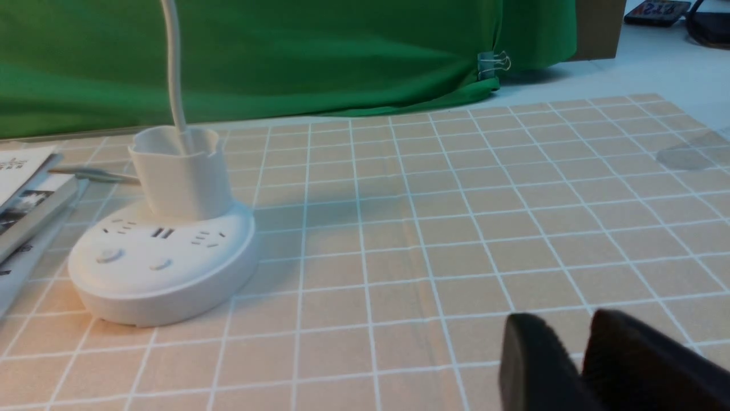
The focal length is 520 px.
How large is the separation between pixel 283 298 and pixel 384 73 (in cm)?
33.7

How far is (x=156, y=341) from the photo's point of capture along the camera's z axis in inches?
13.34

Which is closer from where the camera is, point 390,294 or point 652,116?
point 390,294

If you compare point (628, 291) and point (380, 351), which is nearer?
point (380, 351)

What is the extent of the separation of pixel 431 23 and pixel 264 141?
230 millimetres

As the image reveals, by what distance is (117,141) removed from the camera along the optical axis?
1.925 feet

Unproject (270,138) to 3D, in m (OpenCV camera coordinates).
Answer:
(-0.105, -0.080, 0.576)

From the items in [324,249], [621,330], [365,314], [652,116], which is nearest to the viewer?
[621,330]

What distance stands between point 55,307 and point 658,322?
40.9 centimetres

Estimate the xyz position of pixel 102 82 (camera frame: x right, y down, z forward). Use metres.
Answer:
(-0.298, -0.146, 0.591)

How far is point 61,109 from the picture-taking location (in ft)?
1.953

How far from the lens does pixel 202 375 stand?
31.4 cm

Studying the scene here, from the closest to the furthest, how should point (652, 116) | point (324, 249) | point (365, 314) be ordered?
point (365, 314)
point (324, 249)
point (652, 116)

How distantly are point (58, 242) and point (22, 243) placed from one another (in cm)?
2.6

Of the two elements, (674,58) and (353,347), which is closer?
(353,347)

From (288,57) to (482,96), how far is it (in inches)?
9.30

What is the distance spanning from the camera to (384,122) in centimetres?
59.6

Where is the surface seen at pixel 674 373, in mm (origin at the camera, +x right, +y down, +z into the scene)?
(55, 29, 92)

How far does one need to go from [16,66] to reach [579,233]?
60.9cm

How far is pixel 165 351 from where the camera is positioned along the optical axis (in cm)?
33.0

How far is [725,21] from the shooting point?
2.644 ft

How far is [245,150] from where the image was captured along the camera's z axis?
21.78 inches

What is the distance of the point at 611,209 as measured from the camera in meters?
0.434
